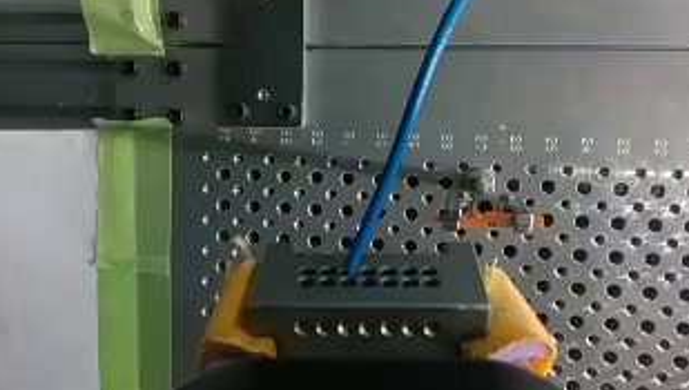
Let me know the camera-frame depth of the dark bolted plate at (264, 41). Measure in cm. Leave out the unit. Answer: 40.9
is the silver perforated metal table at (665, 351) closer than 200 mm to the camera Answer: no
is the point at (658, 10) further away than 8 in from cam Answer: yes
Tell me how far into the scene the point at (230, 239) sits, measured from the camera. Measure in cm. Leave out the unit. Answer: 43.0
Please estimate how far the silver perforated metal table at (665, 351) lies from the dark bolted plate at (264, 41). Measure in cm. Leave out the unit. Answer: 30.1
